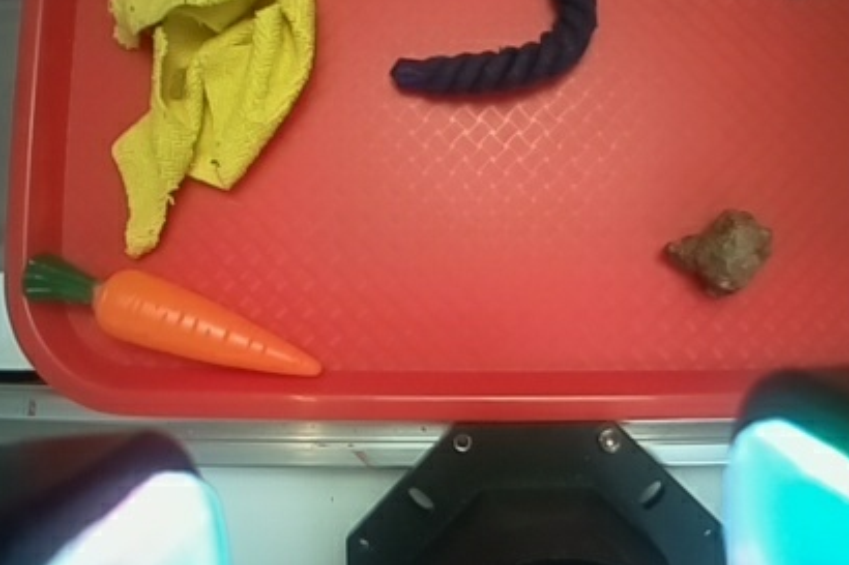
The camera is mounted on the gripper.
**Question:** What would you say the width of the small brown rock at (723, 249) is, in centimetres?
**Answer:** 3.0

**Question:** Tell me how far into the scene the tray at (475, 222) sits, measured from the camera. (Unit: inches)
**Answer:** 11.8

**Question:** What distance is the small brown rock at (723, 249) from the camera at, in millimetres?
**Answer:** 284

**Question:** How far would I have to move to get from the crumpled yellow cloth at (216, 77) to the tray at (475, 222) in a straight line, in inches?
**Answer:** 5.1

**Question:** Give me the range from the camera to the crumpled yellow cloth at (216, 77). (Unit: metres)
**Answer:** 0.297

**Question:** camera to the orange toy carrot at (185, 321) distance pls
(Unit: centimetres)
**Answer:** 28.1

